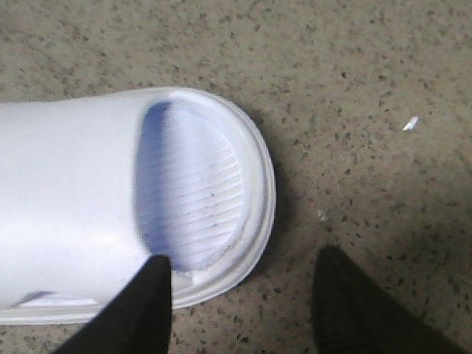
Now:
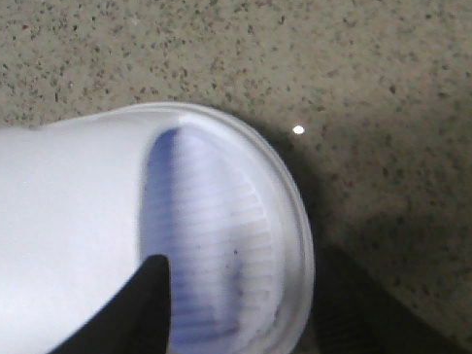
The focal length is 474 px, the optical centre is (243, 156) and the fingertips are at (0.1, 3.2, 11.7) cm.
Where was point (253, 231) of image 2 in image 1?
[227, 176]
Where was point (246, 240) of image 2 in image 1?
[221, 185]
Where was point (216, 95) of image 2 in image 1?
[201, 85]
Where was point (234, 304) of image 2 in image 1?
[209, 232]
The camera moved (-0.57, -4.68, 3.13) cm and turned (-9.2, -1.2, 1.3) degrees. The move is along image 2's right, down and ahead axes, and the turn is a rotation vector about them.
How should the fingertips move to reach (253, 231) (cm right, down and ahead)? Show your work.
Same point in image 1: (227, 176)
Lens distortion: small
Without the rotation = (227, 176) rotated by (9.2, 1.2, -1.3) degrees = (236, 100)
Shift in y = 100 - 231 = -131 px
Pixels from centre = 100 - 156 = -56 px
Depth = (focal length · move down - pixels from centre · move ahead) / shift = (474 · (-4.68) - (-56) · 3.13) / (-131) = (-2218.32 - (-175.28)) / (-131) = -2043.04 / (-131) = 15.6 cm
Right of the camera = (x - centre x) · depth / focal length = (253 - 243) · 15.6 / 474 = 0.3 cm
Down from the camera = (y - centre y) · depth / focal length = (231 - 156) · 15.6 / 474 = 2.5 cm
Offset = (right, down, depth) - fingertips = (0.3, 2.5, 15.6) - (0.1, 3.2, 11.7) = (0.2, -0.7, 3.9) cm
Would the fingertips close on that exact spot? no
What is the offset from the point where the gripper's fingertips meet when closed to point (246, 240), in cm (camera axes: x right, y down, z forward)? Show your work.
Same point in image 1: (221, 185)
Lens distortion: small
Without the rotation = (221, 185) rotated by (9.2, 1.2, -1.3) degrees = (231, 109)
Shift in y = 109 - 240 = -131 px
Pixels from centre = 109 - 156 = -47 px
Depth = (focal length · move down - pixels from centre · move ahead) / shift = (474 · (-4.68) - (-47) · 3.13) / (-131) = (-2218.32 - (-147.11)) / (-131) = -2071.21 / (-131) = 15.8 cm
Right of the camera = (x - centre x) · depth / focal length = (246 - 243) · 15.8 / 474 = 0.1 cm
Down from the camera = (y - centre y) · depth / focal length = (240 - 156) · 15.8 / 474 = 2.8 cm
Offset = (right, down, depth) - fingertips = (0.1, 2.8, 15.8) - (0.1, 3.2, 11.7) = (0.0, -0.4, 4.1) cm
Would the fingertips close on that exact spot? no
